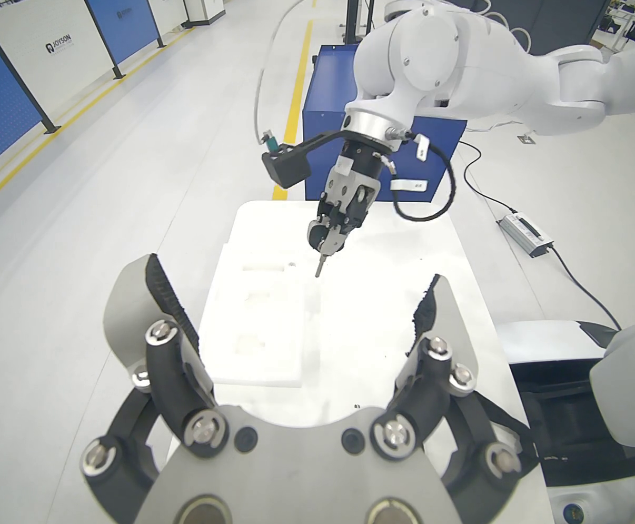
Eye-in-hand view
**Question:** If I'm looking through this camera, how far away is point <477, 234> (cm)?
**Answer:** 149.5 cm

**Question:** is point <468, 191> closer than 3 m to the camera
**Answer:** yep

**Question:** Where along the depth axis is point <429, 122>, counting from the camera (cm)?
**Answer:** 62.4 cm

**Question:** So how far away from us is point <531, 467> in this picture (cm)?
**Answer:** 35.9 cm

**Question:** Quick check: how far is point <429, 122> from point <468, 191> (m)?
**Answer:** 1.328 m

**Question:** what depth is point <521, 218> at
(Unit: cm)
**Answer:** 147.3 cm

